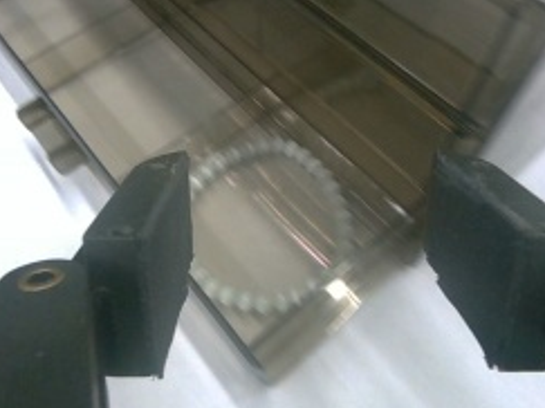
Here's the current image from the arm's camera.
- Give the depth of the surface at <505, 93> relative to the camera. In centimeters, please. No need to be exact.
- 9cm
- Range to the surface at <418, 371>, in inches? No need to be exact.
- 6in
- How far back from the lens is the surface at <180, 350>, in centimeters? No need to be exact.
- 15cm
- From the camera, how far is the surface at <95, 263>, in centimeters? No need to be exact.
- 7cm
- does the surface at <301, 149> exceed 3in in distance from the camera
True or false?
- True
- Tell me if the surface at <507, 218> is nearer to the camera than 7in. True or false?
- True
